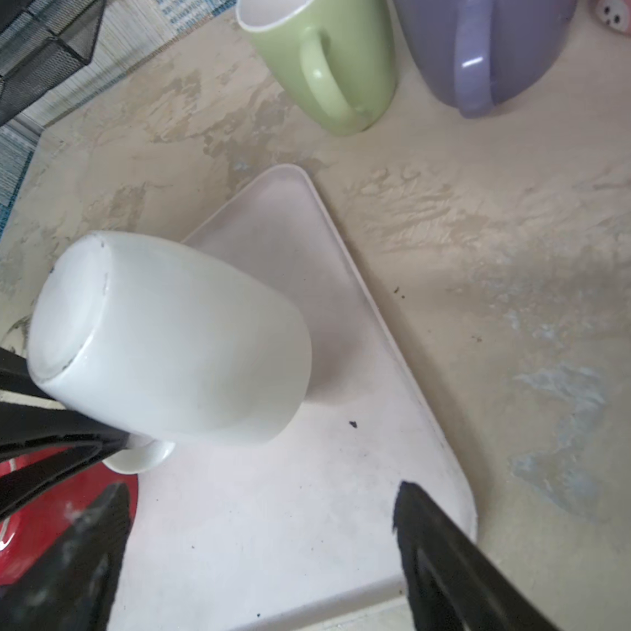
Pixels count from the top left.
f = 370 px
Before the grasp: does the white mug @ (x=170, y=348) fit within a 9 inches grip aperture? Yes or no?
Yes

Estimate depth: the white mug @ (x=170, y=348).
About 13.5 centimeters

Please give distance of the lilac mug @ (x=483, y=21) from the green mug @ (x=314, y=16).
About 8.2 centimeters

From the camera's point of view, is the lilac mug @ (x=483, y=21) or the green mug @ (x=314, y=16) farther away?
The green mug

